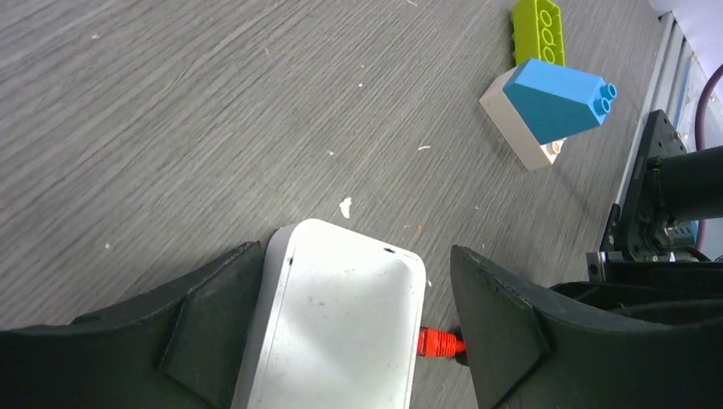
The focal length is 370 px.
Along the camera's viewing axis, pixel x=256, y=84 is 165 mm out.
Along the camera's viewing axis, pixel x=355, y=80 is 195 mm out.
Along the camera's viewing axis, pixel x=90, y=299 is 121 mm out.
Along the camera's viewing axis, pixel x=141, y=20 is 144 mm out.
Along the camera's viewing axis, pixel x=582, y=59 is 342 mm out.
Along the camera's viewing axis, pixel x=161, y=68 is 145 mm out.
